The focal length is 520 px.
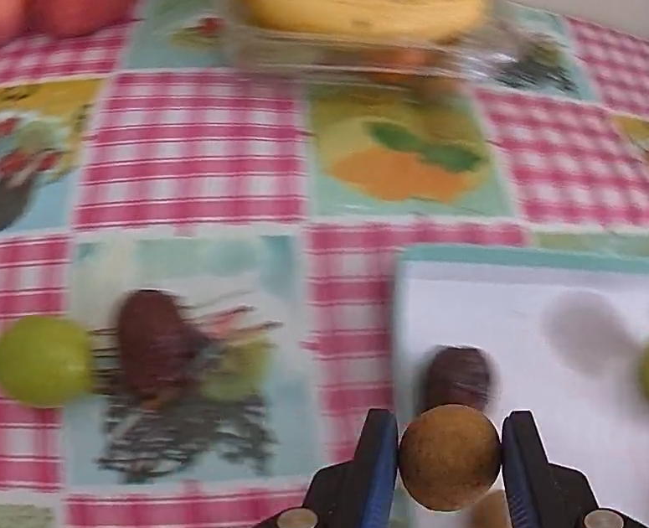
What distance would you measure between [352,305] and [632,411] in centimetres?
16.0

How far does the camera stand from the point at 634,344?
24.9 cm

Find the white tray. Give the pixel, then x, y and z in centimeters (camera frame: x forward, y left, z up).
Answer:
[586, 276], at (25.5, -14.2, -0.6)

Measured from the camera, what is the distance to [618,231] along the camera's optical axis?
283mm

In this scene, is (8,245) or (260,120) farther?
(260,120)

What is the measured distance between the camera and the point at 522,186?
0.288 meters

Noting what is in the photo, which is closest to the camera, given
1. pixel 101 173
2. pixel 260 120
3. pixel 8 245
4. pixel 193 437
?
pixel 193 437

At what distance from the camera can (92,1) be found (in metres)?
0.289

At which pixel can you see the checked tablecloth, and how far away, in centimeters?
(201,151), 27.2 centimeters

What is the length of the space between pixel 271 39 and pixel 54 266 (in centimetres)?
15.8

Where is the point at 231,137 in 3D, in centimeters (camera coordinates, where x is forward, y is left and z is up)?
(28.0, 5.4, 7.0)

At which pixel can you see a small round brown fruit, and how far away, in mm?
(448, 457), 107 mm

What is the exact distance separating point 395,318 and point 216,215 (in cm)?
10.6

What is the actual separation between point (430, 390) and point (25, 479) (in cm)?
18.7

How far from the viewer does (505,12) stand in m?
0.294

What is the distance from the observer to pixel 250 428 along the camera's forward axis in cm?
21.4

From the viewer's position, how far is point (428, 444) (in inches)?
4.30

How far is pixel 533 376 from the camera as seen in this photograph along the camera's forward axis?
0.768 ft

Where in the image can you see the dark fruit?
(455,380)

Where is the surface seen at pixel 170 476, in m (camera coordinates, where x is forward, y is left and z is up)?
(0.200, 0.069, -0.087)

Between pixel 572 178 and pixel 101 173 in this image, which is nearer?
pixel 101 173

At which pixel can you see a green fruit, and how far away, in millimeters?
(42, 359), 185 millimeters
